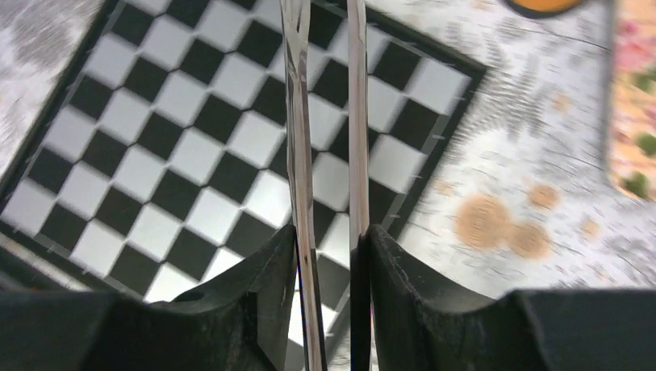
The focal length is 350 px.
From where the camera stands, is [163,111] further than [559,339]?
Yes

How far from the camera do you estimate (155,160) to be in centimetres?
28.9

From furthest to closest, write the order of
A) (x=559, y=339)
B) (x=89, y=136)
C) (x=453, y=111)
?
(x=89, y=136)
(x=453, y=111)
(x=559, y=339)

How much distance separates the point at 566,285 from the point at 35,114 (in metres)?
0.488

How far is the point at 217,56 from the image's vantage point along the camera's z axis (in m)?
0.290

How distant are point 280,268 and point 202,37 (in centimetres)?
25.7

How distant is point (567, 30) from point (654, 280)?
21.9 cm

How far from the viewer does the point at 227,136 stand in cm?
28.5

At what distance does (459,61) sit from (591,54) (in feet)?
0.391

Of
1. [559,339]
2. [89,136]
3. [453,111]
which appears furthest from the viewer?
[89,136]

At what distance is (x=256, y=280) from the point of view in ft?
0.283

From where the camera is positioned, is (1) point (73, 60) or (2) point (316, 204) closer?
(2) point (316, 204)

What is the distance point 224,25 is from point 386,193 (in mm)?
192

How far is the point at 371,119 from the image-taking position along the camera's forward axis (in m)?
0.278

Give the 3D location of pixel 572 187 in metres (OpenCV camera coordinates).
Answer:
(0.203, 0.002, 0.284)

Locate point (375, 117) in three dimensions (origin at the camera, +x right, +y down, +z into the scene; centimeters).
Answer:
(3.8, -5.4, 27.8)

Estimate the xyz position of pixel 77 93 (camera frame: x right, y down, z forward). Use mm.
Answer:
(-212, -78, 297)

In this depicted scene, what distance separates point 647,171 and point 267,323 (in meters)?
0.341

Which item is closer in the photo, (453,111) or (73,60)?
(453,111)

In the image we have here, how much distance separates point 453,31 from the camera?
299 millimetres

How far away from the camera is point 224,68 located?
0.289m

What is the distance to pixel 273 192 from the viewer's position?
0.280 metres

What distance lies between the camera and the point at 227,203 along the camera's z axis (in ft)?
0.926
